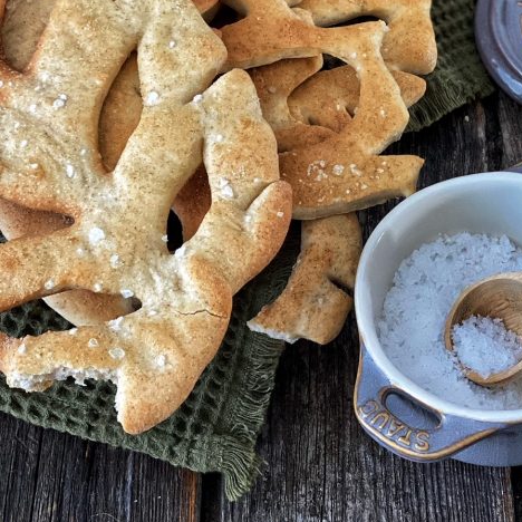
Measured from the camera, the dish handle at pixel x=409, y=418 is 25.6 inches away.
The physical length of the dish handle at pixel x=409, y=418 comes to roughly 1.7 inches.
